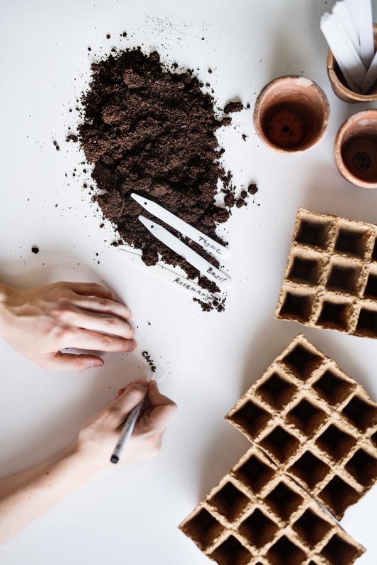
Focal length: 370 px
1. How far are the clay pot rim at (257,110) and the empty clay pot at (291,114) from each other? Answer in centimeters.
About 7.3 cm.
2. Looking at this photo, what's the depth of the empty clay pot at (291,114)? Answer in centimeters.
48.9 cm, roughly.
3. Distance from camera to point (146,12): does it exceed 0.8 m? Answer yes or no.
No.
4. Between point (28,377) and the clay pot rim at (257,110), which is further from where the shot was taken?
Point (28,377) is the farther one.
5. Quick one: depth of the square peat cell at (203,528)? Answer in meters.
0.479 m or so.
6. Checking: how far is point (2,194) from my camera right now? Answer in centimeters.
53.4 cm from the camera.
